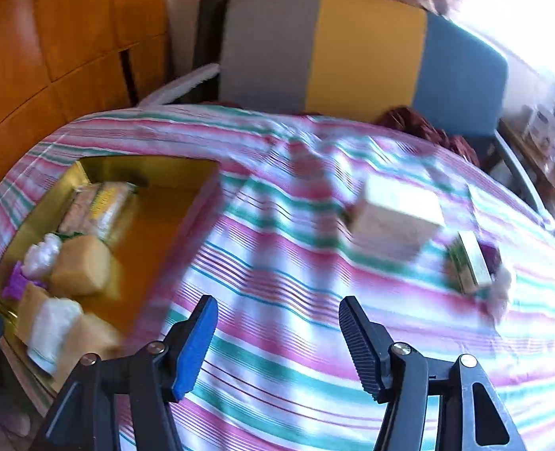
What depth does the camera see point (231, 265) at? Use inches.
=> 9.2
between point (350, 118) and point (359, 412) which is further from camera
=> point (350, 118)
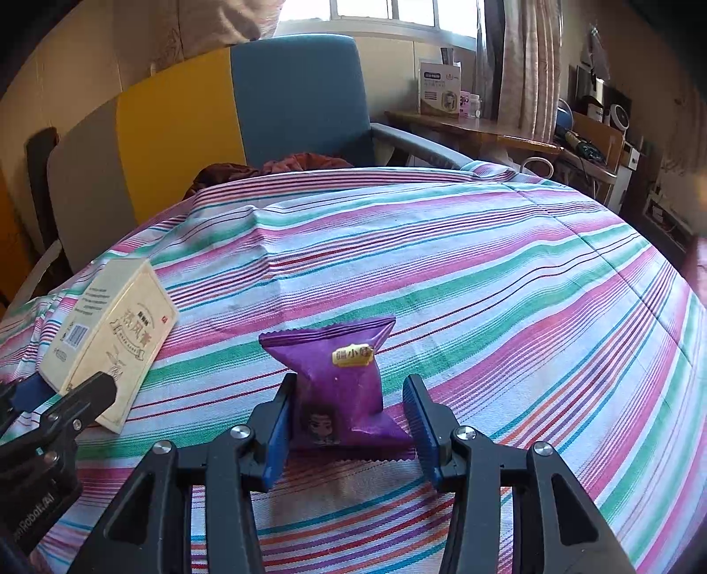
What depth does the camera see point (319, 319) at? Use inches.
=> 6.4
between point (146, 292) and point (561, 161) which is further from camera
=> point (561, 161)
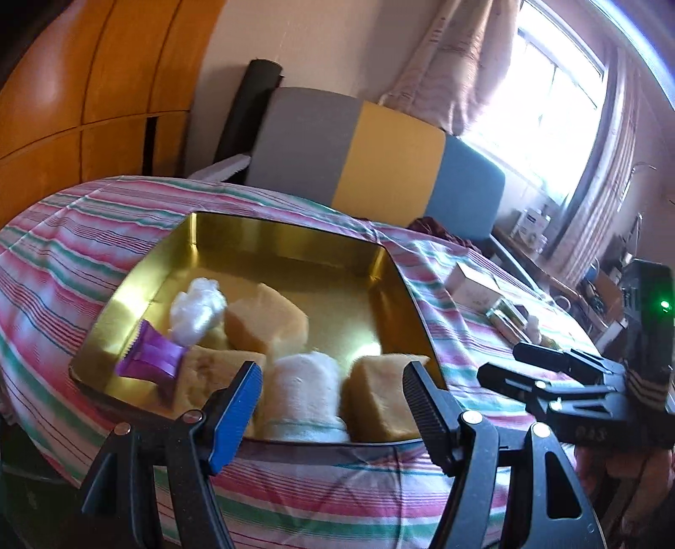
What depth does the camera see point (302, 369) at? Use inches.
=> 6.7
between point (305, 471) and point (209, 116) which is further from camera
=> point (209, 116)
